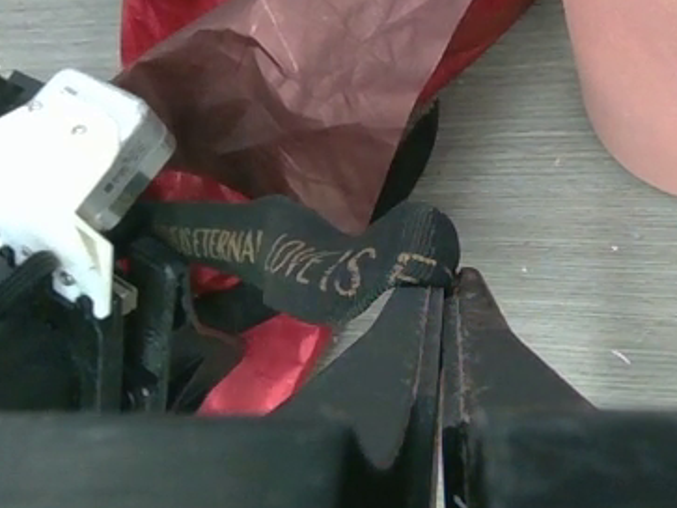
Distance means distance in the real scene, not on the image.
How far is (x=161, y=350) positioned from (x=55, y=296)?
1.65 inches

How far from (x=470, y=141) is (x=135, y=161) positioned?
0.613 feet

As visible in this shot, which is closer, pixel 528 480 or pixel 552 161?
pixel 528 480

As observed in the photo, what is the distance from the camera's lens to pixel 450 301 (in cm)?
12.5

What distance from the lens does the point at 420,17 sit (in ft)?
0.93

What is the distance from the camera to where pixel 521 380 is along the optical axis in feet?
0.30

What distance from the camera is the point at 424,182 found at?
0.41 meters

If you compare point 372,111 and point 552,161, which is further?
point 552,161

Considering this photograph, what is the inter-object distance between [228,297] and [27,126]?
13.6cm

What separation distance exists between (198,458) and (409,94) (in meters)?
0.27

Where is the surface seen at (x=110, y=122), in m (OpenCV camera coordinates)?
(-0.072, -0.043, 0.269)

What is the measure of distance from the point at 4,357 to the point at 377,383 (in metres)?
0.23

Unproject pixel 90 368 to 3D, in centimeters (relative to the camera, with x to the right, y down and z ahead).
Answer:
(-8.4, 3.9, 29.8)

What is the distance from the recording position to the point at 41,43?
0.52 meters

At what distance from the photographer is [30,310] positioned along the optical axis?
0.971 feet

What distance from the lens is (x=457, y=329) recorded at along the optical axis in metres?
0.11

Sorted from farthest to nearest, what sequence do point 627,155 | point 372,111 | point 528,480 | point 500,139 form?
1. point 500,139
2. point 627,155
3. point 372,111
4. point 528,480

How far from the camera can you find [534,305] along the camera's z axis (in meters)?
0.38

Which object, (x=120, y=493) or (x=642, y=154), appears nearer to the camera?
(x=120, y=493)

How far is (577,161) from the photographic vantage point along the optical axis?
38.1 centimetres

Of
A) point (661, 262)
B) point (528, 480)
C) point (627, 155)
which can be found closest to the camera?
point (528, 480)

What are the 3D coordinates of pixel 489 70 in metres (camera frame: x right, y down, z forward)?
(0.078, -0.094, 0.402)
